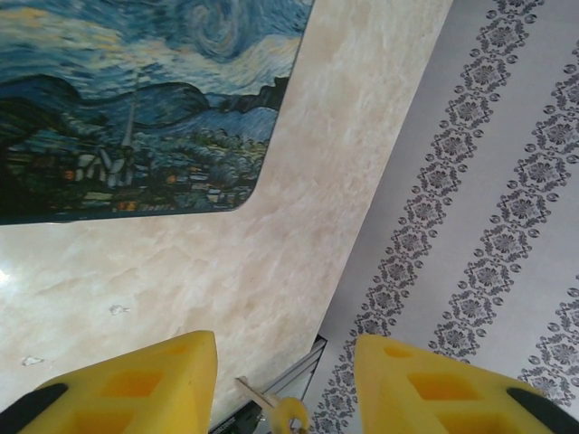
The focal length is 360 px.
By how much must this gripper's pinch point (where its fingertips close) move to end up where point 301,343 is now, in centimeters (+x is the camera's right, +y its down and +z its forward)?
(2.9, 17.0, 49.7)

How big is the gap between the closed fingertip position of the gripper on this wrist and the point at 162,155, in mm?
75

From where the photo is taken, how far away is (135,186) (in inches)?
4.58

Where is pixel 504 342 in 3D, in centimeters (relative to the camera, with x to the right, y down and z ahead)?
(35.2, 19.5, 56.1)

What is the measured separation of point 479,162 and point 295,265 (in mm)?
367

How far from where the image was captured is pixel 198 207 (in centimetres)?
14.6

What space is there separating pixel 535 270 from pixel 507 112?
0.821 ft

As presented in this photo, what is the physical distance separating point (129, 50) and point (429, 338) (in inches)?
25.72

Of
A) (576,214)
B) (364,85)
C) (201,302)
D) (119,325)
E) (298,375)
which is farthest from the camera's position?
(298,375)

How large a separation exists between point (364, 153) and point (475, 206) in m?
0.242

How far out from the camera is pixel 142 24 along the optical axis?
9.7cm

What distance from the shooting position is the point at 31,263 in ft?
0.573

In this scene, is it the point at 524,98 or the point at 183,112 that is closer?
the point at 183,112

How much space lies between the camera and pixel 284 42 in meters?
0.146

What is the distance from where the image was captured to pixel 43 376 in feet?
0.678

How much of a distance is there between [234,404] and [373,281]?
334 millimetres

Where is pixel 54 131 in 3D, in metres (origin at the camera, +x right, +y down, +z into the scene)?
(-0.058, -0.023, 0.090)

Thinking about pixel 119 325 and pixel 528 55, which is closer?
pixel 119 325

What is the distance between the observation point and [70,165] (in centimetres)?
9.6

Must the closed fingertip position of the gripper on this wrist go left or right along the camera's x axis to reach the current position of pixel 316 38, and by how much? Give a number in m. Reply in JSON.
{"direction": "right", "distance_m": 0.026}

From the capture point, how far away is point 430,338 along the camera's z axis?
61.9 centimetres

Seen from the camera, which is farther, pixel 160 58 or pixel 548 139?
pixel 548 139

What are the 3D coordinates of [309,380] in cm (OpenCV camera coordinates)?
(5.5, 33.1, 73.3)

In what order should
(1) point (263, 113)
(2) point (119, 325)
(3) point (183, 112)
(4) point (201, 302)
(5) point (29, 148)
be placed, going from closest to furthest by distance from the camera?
(5) point (29, 148)
(3) point (183, 112)
(1) point (263, 113)
(2) point (119, 325)
(4) point (201, 302)

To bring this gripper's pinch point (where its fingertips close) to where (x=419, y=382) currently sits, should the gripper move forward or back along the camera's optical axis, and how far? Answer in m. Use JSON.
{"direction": "back", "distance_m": 0.022}

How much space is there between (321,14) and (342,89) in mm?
88

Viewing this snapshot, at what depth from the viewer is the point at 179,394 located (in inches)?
2.45
